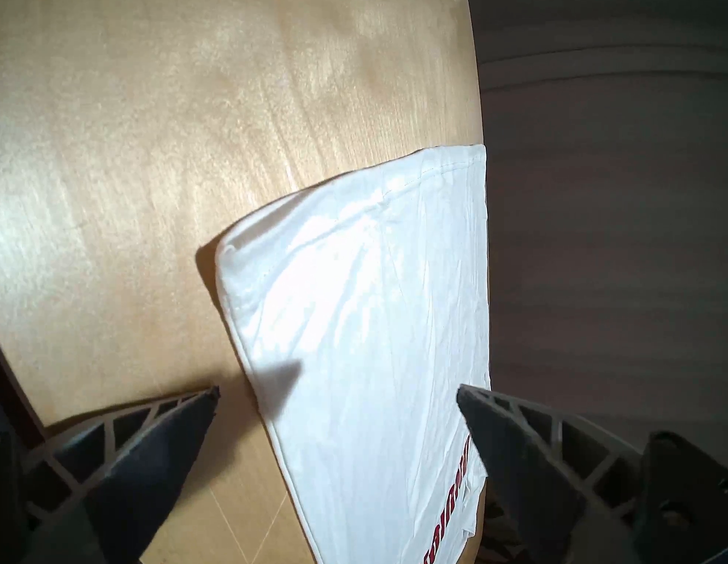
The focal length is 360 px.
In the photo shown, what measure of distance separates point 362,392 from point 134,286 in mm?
152

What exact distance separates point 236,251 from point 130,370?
0.049m

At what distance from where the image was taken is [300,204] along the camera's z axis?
5.86 inches

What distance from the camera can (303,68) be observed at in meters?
0.154

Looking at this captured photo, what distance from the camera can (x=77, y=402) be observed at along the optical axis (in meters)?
0.078

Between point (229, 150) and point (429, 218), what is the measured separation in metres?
0.210

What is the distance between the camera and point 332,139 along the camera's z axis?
0.177m

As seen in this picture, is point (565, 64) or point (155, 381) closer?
point (155, 381)

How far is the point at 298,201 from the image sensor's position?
0.485 ft

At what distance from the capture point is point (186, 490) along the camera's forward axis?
0.354ft

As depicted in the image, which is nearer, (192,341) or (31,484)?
(31,484)

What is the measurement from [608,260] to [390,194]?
1004 millimetres

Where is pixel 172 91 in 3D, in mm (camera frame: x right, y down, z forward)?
(-57, -58, 99)

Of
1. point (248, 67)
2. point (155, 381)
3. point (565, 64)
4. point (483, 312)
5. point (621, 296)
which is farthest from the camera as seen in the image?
point (621, 296)

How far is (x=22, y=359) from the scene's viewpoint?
6.7 centimetres

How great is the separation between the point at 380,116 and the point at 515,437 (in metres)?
0.201

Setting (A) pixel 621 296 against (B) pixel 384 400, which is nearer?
(B) pixel 384 400

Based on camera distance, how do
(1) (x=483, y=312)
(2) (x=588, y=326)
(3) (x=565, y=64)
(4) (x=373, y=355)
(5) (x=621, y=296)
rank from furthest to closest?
1. (2) (x=588, y=326)
2. (5) (x=621, y=296)
3. (3) (x=565, y=64)
4. (1) (x=483, y=312)
5. (4) (x=373, y=355)

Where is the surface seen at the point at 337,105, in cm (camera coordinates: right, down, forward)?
(-1.3, -9.1, 18.1)

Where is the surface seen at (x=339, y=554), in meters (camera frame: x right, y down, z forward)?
(-0.013, 0.164, 0.195)

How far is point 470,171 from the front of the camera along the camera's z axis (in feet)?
1.390

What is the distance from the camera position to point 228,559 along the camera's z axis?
12.3 centimetres

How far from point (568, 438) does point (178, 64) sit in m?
0.147
